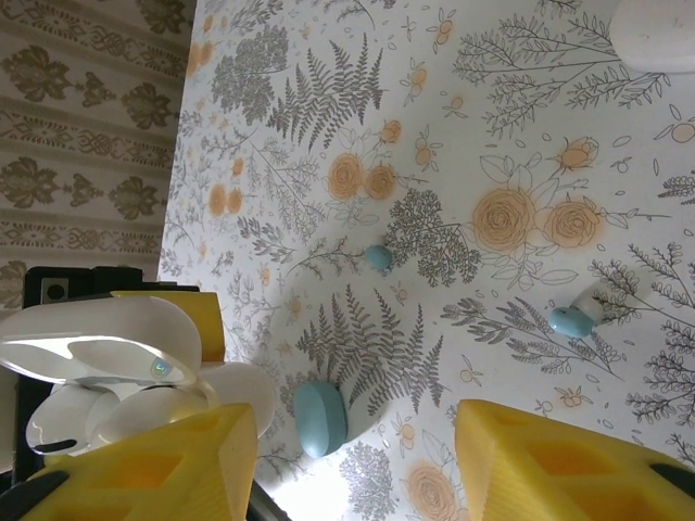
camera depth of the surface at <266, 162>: 447 mm
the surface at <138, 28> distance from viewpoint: 611 mm
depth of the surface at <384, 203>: 332 mm
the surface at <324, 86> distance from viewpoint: 388 mm
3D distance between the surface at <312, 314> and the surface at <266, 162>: 172 mm
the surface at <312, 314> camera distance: 387 mm
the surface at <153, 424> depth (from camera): 93 mm
